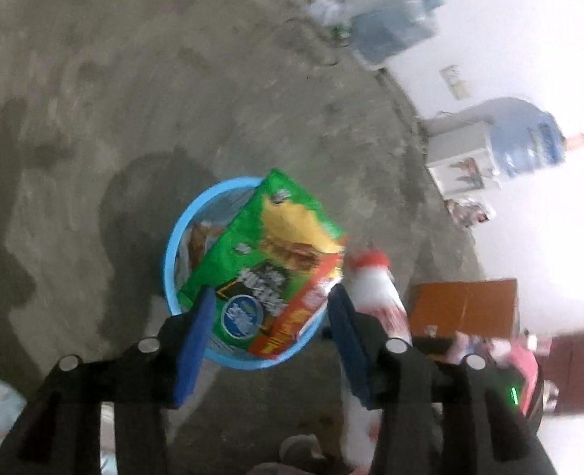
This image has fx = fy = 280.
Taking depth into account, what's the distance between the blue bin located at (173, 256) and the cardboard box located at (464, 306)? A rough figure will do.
988 mm

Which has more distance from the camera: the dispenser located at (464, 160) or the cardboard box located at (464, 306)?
the dispenser

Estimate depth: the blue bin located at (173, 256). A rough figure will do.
279 mm

